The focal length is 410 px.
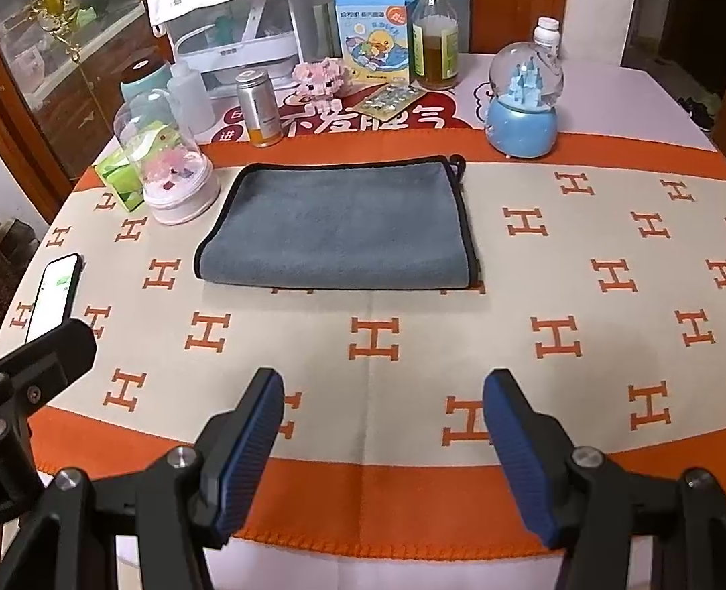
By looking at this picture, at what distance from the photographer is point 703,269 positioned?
0.370 meters

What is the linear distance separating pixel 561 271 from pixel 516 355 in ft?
0.375

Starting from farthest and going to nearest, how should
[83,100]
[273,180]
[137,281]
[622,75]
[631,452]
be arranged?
[83,100] → [622,75] → [273,180] → [137,281] → [631,452]

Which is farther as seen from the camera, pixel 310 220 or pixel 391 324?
pixel 310 220

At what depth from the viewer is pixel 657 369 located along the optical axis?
0.322 meters

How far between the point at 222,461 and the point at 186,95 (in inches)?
25.92

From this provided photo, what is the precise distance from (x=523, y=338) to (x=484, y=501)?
15.6 cm

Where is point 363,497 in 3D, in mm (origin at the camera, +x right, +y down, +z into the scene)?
(-1, 163, 303)

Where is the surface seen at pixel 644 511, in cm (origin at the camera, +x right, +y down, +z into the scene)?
(5.9, 4.8, 6.4)

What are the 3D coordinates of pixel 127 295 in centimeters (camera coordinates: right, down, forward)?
(-28.9, 0.4, 44.6)

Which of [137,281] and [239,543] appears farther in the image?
[137,281]

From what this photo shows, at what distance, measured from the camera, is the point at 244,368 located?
379mm

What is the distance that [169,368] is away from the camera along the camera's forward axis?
386mm

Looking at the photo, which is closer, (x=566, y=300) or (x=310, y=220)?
(x=566, y=300)

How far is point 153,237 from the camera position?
49.7 centimetres

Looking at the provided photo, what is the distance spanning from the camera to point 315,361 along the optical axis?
375 millimetres

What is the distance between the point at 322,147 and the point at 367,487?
447 millimetres

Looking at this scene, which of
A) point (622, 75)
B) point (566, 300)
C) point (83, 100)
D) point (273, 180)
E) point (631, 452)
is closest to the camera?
point (631, 452)

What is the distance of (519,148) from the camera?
19.00 inches

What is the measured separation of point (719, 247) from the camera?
1.257 ft

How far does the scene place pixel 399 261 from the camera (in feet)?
1.313

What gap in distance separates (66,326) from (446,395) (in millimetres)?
299

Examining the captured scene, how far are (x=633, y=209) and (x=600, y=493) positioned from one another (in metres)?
0.494
